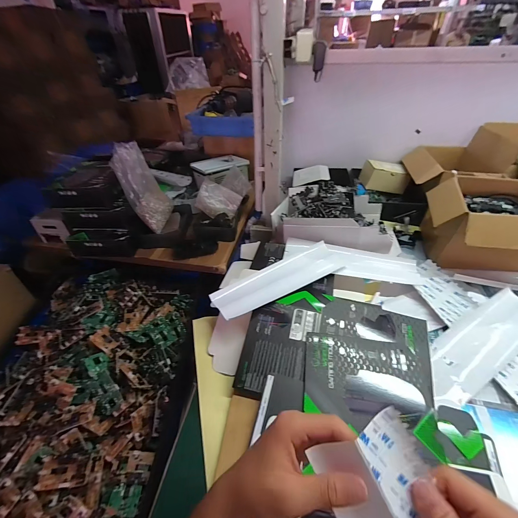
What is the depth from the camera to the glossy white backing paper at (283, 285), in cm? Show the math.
Opposite edges: (216, 308), (335, 253)
Physical size across the view ≈ 26.4 cm
Size in pixels = √((335 − 216)² + (308 − 253)²) = 131 px
Focal length ≈ 270 px
Distance = focal length × physical size ÷ size in pixels = 270 × 26.4 ÷ 131 = 54.4 cm
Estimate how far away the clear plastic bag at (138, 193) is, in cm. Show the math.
Opposite edges: (115, 144), (165, 225)
Physical size across the view ≈ 24.7 cm
Size in pixels = √((165 − 115)² + (225 − 144)²) = 95 px
Distance = focal length × physical size ÷ size in pixels = 270 × 24.7 ÷ 95 = 70.2 cm
